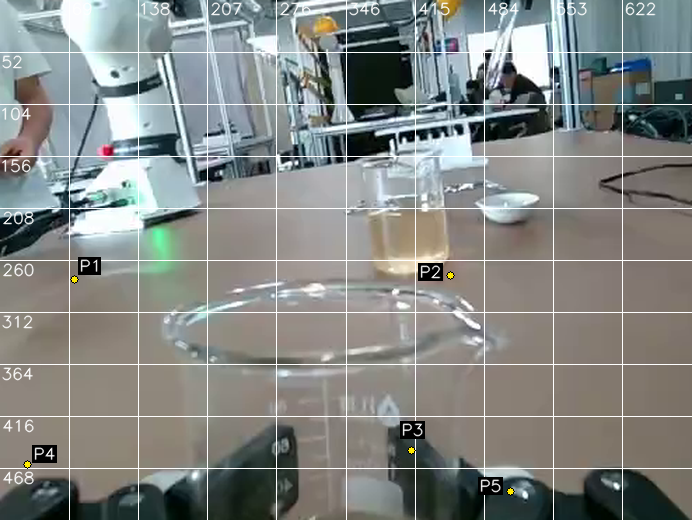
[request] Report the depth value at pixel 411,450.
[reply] about 11 cm
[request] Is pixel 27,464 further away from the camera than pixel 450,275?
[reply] nope
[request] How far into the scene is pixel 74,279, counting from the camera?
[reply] about 65 cm
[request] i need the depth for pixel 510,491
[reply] about 10 cm
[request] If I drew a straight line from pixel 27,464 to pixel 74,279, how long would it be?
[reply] about 42 cm
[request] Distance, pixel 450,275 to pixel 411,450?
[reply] about 34 cm
